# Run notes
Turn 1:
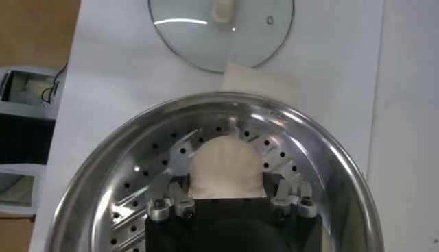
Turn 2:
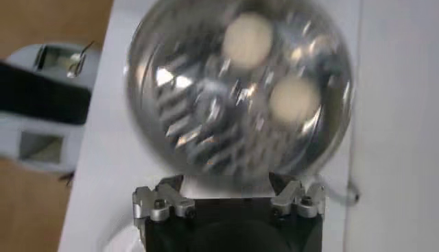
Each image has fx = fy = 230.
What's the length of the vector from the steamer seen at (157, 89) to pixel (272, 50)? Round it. Around 8 inches
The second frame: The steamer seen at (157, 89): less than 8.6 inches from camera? No
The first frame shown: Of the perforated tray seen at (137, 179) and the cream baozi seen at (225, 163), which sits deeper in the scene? The perforated tray
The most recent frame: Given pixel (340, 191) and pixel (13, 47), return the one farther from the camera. Pixel (13, 47)
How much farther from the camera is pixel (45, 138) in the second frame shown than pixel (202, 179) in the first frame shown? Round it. 32 inches
